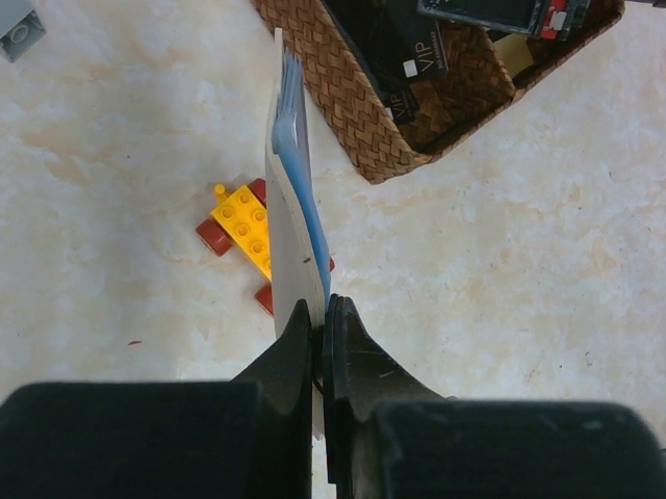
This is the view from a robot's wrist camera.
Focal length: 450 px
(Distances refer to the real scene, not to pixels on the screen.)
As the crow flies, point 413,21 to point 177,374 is thirty centimetres.
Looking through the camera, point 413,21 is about thirty-one centimetres away.
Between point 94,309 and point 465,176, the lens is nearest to point 94,309.
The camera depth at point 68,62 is thirty centimetres.
